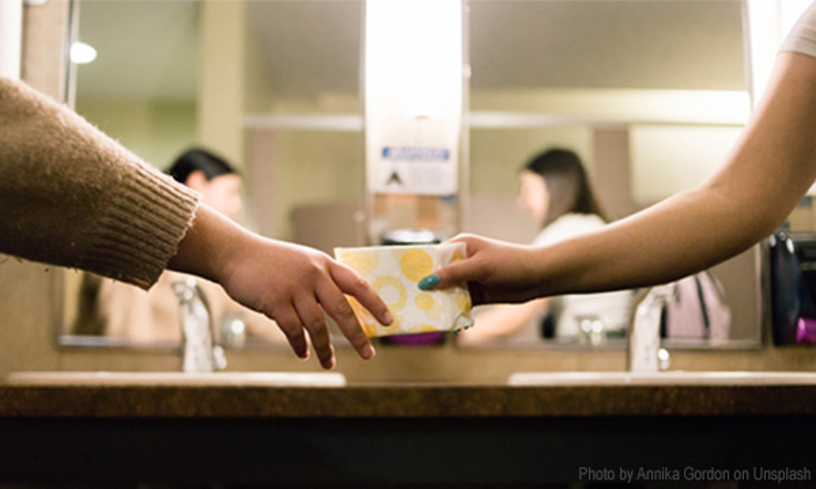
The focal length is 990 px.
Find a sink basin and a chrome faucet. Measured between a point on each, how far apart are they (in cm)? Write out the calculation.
Sink basin: pixel (180, 378), depth ~ 120.9 cm
Chrome faucet: pixel (197, 330), depth ~ 136.1 cm
Difference across the image ~ 4.6 cm
Depth difference = 136.1 - 120.9 = 15.2 cm
Straight-line distance = sqrt(difference across the image**2 + depth difference**2) = sqrt(4.6**2 + 15.2**2) = 15.9 cm
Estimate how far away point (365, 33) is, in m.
1.571
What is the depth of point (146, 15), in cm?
160.4
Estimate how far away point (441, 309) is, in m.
0.882
